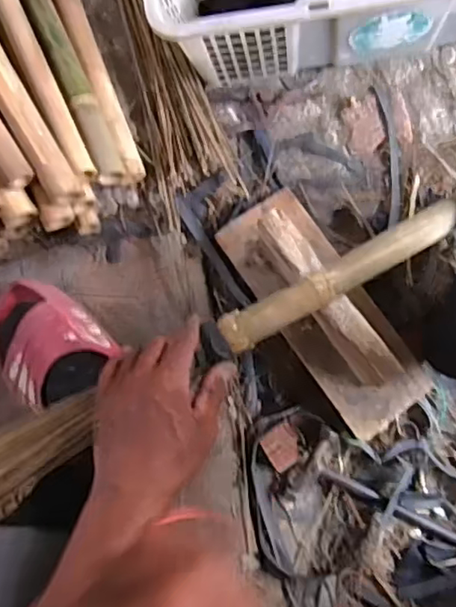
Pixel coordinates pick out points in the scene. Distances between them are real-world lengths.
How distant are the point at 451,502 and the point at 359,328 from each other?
0.246m

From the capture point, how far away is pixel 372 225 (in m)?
0.663

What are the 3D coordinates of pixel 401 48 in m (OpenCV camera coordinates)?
(0.198, -0.291, 0.636)

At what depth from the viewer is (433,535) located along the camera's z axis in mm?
628

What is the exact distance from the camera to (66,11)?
69.0 cm

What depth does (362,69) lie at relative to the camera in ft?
2.205

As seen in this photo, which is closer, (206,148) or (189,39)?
(189,39)

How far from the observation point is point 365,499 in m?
0.632

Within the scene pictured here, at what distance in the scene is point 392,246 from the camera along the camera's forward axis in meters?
0.537

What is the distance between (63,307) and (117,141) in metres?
0.190

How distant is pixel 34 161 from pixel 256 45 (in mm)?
248

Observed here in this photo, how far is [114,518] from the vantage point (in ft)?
1.399

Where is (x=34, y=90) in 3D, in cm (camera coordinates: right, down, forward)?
(-19.7, -22.4, 63.9)

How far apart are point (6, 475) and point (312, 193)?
41.1 centimetres

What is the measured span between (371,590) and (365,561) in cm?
2.7

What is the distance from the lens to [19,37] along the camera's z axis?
640 millimetres

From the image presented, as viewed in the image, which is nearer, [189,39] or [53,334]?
[189,39]

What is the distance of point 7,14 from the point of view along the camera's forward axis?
0.645m

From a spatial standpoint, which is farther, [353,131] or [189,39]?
[353,131]

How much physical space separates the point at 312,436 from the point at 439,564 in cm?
18.5

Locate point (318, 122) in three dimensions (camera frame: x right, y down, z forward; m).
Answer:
(0.106, -0.211, 0.670)
